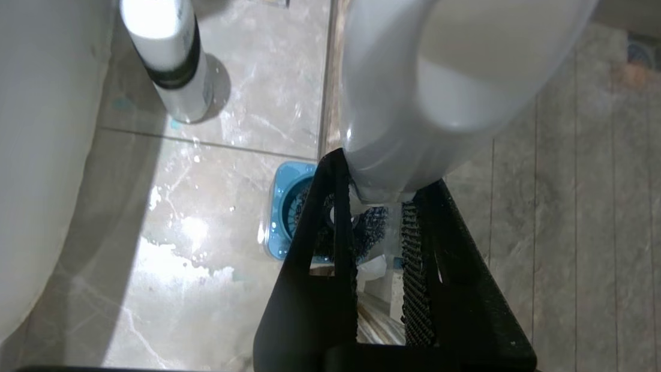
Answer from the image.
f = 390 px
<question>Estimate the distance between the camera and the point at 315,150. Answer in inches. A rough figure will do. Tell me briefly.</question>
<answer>Around 23 inches.</answer>
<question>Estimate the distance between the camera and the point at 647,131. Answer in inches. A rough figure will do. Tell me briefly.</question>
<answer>Around 28 inches.</answer>
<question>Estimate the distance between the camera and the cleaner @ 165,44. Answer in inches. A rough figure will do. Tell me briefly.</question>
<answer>Around 14 inches.</answer>
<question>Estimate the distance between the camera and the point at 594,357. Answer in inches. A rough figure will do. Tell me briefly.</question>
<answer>Around 25 inches.</answer>
